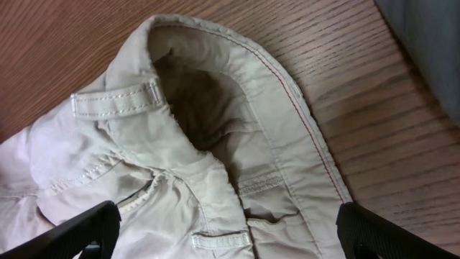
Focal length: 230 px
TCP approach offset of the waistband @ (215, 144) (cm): 9
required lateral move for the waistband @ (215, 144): left
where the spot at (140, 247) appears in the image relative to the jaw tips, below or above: below
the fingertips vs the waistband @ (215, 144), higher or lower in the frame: lower
